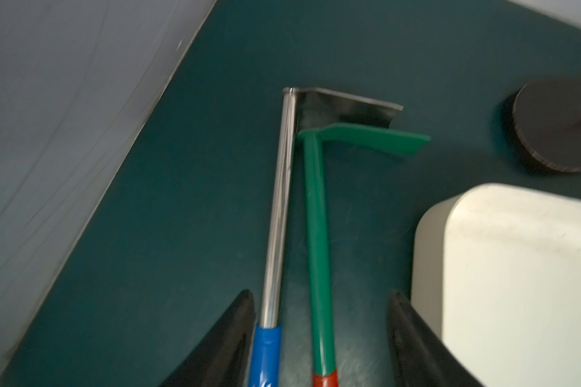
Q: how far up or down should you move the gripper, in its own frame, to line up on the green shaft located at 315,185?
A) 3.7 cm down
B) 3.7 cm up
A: A) 3.7 cm down
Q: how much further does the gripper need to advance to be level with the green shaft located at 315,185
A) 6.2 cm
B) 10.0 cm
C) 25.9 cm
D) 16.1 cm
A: D) 16.1 cm
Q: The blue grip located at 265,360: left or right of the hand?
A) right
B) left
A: B) left
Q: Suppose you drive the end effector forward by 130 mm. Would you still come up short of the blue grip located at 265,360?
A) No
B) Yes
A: A) No
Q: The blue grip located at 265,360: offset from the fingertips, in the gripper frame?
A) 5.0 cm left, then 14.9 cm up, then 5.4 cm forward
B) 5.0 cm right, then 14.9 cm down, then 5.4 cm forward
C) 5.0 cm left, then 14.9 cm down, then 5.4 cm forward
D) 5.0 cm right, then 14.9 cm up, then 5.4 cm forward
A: C) 5.0 cm left, then 14.9 cm down, then 5.4 cm forward
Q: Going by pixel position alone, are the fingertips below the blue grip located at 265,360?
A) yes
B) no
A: B) no
